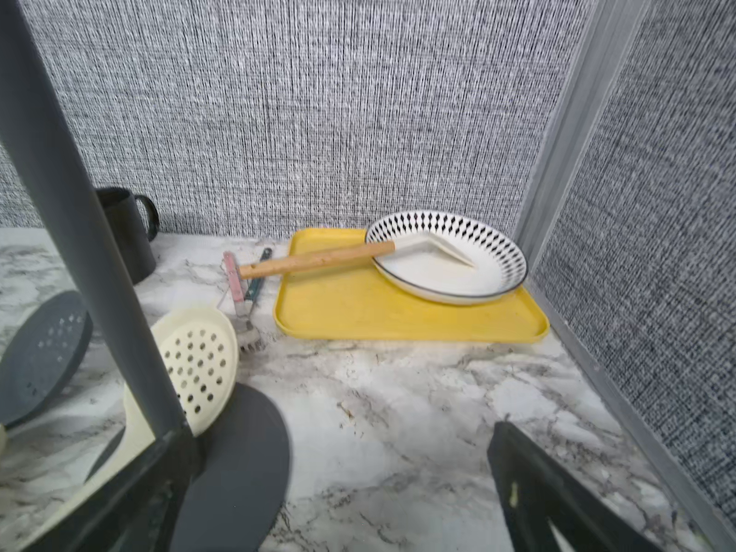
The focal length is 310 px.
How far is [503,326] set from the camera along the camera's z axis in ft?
1.192

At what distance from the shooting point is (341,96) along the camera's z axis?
41.8 centimetres

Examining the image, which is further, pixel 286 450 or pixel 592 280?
pixel 592 280

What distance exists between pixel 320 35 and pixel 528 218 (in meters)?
0.385

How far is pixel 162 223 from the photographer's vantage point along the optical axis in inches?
19.40

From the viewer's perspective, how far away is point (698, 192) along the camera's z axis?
0.309 m

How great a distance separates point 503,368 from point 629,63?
347mm

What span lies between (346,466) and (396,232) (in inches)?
12.47

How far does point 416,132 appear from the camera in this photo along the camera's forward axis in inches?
17.55

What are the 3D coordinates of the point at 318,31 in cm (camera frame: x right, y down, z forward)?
(-6.4, -28.8, 37.8)

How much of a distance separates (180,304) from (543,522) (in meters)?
0.389

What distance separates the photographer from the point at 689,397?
309mm

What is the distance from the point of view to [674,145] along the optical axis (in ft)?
1.079

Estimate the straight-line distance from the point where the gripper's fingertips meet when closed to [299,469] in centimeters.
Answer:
16.4

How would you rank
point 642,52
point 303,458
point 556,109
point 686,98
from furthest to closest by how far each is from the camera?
1. point 556,109
2. point 642,52
3. point 686,98
4. point 303,458

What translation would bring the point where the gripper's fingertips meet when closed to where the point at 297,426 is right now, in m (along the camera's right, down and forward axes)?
(-0.052, 0.067, 0.158)

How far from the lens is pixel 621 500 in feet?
0.776

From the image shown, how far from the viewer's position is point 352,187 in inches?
18.98

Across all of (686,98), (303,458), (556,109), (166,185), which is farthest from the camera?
(166,185)

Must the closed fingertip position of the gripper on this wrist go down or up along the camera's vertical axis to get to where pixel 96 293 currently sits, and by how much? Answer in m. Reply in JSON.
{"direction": "up", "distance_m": 0.041}

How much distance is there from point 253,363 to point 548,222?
16.65 inches

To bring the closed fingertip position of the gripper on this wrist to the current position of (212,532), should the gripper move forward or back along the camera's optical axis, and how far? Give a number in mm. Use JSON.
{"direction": "forward", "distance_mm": 97}

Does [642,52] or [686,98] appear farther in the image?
[642,52]

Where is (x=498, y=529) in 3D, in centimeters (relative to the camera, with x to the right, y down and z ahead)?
(8.4, 15.4, 21.4)

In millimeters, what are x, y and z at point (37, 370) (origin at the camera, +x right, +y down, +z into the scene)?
(-276, 74, 236)

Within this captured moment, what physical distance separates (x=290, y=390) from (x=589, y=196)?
43.1 cm
